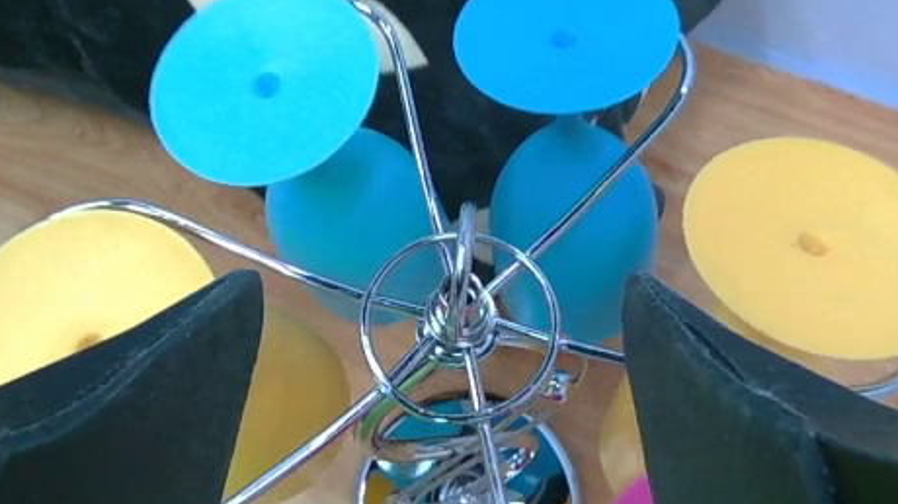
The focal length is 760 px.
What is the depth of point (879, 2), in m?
0.60
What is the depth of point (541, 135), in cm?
32.6
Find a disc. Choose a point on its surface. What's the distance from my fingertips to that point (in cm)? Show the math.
Where the fingertips would meet: pixel (439, 292), depth ≈ 14.9 cm
Disc: pixel (264, 84), depth ≈ 24.8 cm
Forward = object depth - fingertip depth = 24.8 - 14.9 = 9.9 cm
Right of the fingertips ≈ -6.2 cm
Down from the fingertips ≈ -5.5 cm
Distance = sqrt(forward^2 + right^2 + down^2) = sqrt(9.9^2 + (-6.2)^2 + (-5.5)^2) = 12.9 cm
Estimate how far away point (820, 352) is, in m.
0.19
